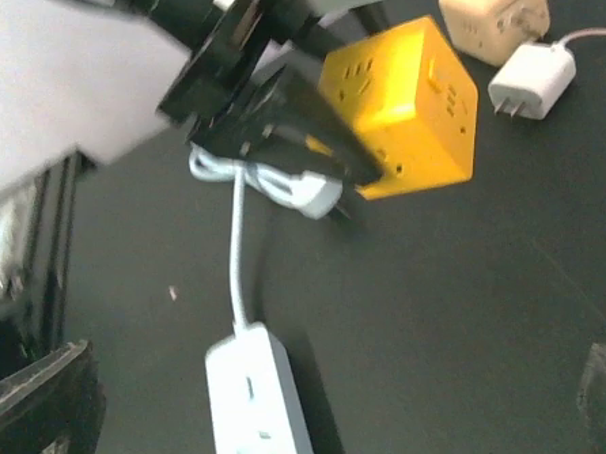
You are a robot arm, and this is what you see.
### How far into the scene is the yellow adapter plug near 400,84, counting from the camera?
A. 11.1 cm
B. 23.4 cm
B

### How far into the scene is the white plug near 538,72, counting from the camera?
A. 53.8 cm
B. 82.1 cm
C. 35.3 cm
C

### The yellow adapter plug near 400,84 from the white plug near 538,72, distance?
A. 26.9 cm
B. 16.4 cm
B

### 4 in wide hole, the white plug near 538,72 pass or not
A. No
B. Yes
B

